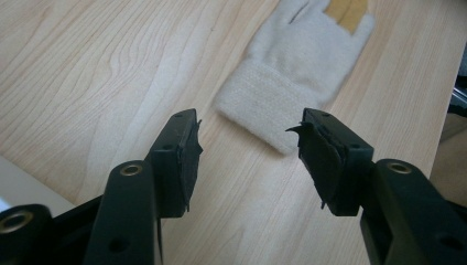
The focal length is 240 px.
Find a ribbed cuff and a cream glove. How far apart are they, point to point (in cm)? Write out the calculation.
Ribbed cuff: pixel (261, 101), depth: about 18.6 cm
Cream glove: pixel (285, 80), depth: about 19.1 cm
Offset in the image plane: about 2.7 cm
Depth offset = 19.1 - 18.6 = 0.5 cm
Straight-line distance = sqrt(offset in the image plane^2 + depth offset^2) = sqrt(2.7^2 + 0.5^2) = 2.7 cm
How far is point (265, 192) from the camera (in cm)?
18.3
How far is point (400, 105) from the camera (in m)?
0.227
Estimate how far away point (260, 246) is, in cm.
17.0
